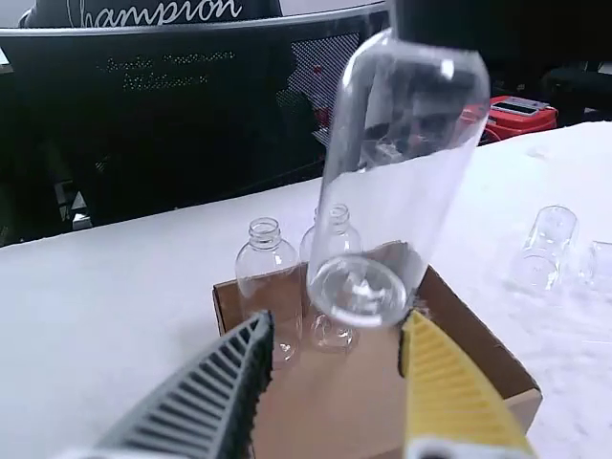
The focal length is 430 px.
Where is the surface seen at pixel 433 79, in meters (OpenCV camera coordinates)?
(0.028, -0.033, 0.095)

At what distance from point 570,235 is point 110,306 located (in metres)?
0.433

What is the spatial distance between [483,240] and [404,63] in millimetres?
364

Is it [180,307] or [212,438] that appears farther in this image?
[180,307]

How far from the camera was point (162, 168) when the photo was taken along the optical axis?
0.660 meters

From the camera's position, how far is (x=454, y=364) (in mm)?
104

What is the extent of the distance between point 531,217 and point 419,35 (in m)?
0.416

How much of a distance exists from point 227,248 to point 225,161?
28.1 centimetres

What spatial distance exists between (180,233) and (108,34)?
0.768 feet

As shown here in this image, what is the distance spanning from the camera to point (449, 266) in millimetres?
395

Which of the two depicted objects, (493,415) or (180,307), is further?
(180,307)

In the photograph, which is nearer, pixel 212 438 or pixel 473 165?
pixel 212 438

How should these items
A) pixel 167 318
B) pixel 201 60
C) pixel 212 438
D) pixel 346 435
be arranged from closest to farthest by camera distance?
pixel 212 438, pixel 346 435, pixel 167 318, pixel 201 60

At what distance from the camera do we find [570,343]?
32.0 cm

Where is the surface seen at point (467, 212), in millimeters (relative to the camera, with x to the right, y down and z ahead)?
(174, -21, 465)

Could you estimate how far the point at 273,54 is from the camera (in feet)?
1.854

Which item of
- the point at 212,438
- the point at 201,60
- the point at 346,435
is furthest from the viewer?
the point at 201,60

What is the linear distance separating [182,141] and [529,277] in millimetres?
485

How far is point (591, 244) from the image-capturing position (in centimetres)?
40.8

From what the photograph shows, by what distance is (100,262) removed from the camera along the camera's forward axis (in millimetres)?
435

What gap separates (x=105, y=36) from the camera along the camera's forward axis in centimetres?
47.9

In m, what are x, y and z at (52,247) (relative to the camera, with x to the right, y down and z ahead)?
(-0.271, 0.016, 0.464)

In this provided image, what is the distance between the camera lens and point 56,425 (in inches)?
11.25
